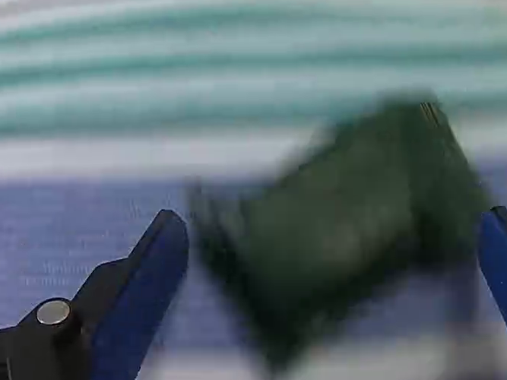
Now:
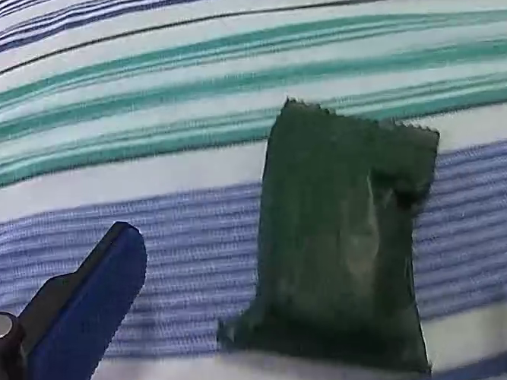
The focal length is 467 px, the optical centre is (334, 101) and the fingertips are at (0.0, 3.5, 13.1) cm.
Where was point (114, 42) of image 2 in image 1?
[30, 9]
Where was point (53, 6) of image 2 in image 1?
out of view
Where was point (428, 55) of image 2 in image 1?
[351, 56]
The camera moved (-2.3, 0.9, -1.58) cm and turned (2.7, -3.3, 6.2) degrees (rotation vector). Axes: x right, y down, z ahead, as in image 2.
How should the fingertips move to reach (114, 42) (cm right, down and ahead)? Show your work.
Same point in image 1: (30, 9)
Lens distortion: too large to triangulate
Depth ≈ 18.2 cm
Right of the camera ≈ -9.4 cm
Down from the camera ≈ -2.5 cm
From the fingertips = (right, down, depth) − fingertips = (-9.4, -2.5, 18.2) − (0.0, 3.5, 13.1) = (-9.4, -6.0, 5.1) cm
Between the fingers? no
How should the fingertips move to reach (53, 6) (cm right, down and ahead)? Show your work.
Same point in image 1: out of view, so can't triangulate
Depth ≈ 19.7 cm
Right of the camera ≈ -13.9 cm
Down from the camera ≈ -4.7 cm
From the fingertips = (right, down, depth) − fingertips = (-13.9, -4.7, 19.7) − (0.0, 3.5, 13.1) = (-13.9, -8.2, 6.6) cm
Between the fingers? no
